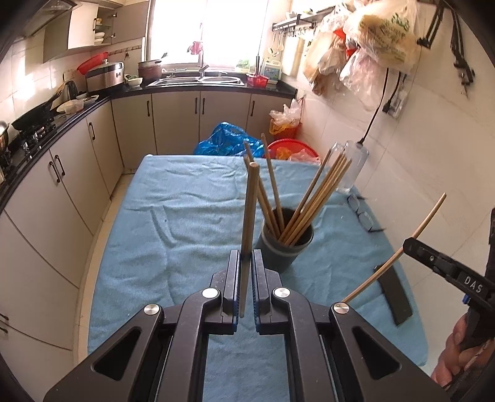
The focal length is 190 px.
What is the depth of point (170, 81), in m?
1.24
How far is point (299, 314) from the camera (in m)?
0.06
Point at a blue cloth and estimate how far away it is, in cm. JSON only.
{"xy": [191, 216], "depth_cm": 39.4}
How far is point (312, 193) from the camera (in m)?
0.51
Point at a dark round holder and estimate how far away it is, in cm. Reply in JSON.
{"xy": [286, 247], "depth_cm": 26.3}
